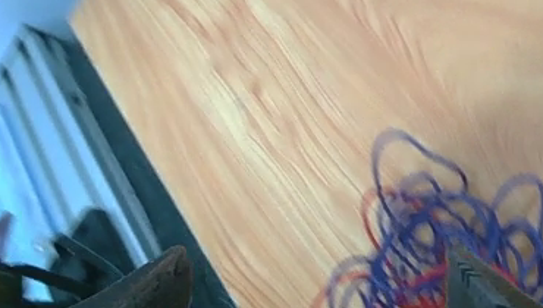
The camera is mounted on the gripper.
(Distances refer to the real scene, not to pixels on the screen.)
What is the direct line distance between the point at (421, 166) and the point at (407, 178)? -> About 0.009 m.
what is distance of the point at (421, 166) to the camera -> About 0.278 m.
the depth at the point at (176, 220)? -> About 0.393 m.
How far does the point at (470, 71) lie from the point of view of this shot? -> About 0.271 m.
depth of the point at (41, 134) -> About 0.513 m.
